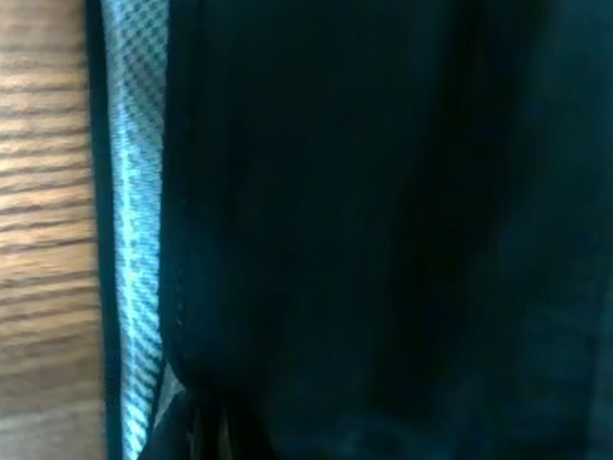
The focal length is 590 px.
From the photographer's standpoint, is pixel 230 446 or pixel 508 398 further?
pixel 508 398

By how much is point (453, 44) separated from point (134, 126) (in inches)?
2.30

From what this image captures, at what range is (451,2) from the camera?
10.4cm

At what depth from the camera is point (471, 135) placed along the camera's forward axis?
11.6 cm

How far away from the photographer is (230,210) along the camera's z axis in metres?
0.10

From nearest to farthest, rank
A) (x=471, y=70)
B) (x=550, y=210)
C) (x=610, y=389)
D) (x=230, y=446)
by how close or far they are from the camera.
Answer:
(x=230, y=446) → (x=471, y=70) → (x=550, y=210) → (x=610, y=389)

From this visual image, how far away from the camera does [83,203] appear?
0.09 m

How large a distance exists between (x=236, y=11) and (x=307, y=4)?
12 millimetres

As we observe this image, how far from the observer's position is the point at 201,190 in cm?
9.2

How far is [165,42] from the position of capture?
0.270 ft

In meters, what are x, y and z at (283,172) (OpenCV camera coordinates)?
(-0.004, -0.009, 0.098)

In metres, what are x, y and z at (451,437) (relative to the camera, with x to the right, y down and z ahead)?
(0.031, 0.045, 0.136)

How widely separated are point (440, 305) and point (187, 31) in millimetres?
74

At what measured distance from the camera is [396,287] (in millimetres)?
117

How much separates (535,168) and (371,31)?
0.162 ft

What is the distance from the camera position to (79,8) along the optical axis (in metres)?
0.08

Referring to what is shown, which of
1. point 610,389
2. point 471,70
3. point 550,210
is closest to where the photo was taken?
point 471,70

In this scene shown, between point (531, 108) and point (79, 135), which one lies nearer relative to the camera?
point (79, 135)

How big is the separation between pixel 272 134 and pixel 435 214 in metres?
0.04

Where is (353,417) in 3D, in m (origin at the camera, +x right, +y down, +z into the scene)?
(0.009, 0.037, 0.120)

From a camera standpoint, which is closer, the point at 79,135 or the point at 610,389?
the point at 79,135

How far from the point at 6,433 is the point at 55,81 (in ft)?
0.20

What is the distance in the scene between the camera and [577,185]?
13.6 centimetres
